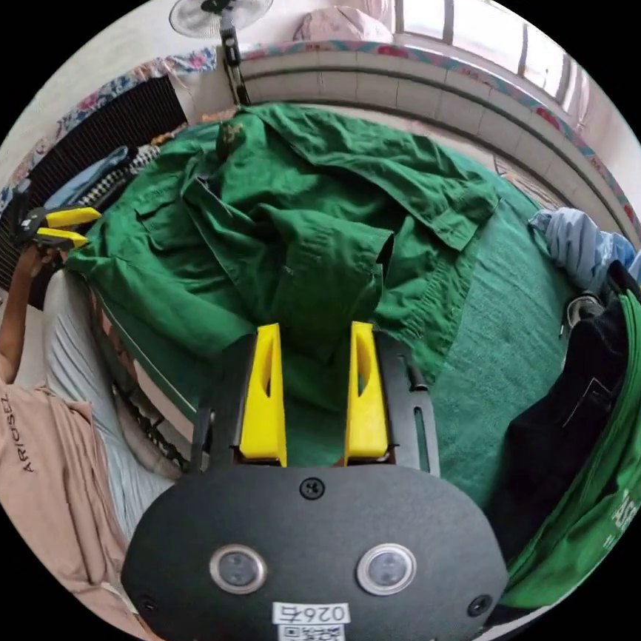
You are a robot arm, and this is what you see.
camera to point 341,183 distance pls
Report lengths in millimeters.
That's 320 mm.

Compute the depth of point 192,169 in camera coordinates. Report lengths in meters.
Somewhere near 0.323 m.

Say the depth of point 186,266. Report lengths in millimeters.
268 mm, roughly.

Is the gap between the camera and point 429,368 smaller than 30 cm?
yes

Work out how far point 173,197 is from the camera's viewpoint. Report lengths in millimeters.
Its depth is about 324 mm.

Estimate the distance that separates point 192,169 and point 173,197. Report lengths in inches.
~2.8 in

